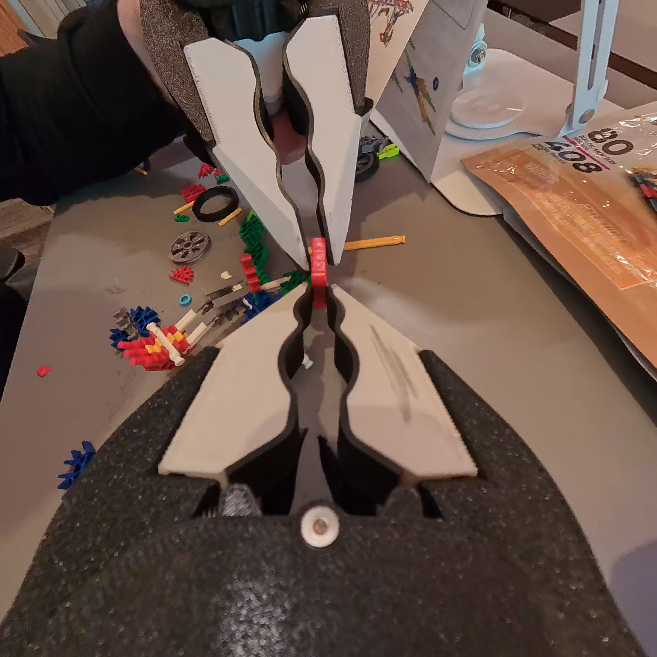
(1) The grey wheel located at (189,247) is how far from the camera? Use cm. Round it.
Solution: Estimated at 28 cm.
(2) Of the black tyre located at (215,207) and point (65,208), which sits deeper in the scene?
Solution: It would be point (65,208).
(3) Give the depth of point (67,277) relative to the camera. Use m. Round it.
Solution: It's about 0.30 m away.
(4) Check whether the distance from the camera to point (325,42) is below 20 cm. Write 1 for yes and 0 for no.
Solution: 1
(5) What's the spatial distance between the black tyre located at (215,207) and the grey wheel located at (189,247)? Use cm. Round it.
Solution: About 6 cm, straight-line.
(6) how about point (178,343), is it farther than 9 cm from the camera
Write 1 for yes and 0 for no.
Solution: 1
